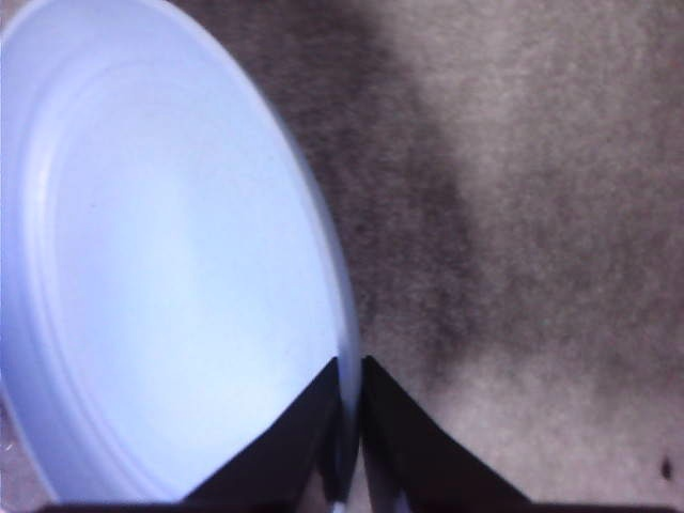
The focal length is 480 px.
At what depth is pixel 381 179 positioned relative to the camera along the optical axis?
13.4 cm

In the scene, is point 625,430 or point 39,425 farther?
point 39,425

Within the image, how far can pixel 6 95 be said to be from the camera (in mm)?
176

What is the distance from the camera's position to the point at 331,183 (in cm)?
14.2

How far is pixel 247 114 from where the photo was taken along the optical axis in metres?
0.13

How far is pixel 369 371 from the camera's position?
0.374 ft

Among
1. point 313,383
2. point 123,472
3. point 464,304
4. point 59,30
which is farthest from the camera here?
point 123,472

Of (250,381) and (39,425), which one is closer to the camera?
(250,381)

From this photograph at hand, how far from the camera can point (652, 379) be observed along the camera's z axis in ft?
0.36

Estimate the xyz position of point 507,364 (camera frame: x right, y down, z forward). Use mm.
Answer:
(40, 28, 126)

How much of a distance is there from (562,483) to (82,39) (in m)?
0.19

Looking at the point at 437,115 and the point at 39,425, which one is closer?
the point at 437,115

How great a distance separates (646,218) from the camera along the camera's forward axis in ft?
0.35

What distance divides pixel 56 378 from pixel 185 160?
12.8 cm

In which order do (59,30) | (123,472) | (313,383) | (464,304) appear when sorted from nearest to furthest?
1. (313,383)
2. (464,304)
3. (59,30)
4. (123,472)

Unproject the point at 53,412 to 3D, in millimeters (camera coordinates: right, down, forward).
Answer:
(-129, 68, 211)

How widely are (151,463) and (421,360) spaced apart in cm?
12.2

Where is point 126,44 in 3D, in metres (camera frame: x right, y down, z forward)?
(-0.068, -0.063, 0.146)

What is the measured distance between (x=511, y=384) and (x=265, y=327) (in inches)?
2.82

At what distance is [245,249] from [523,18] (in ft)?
0.31

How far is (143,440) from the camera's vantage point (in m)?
0.19

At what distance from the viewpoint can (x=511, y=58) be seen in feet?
0.37
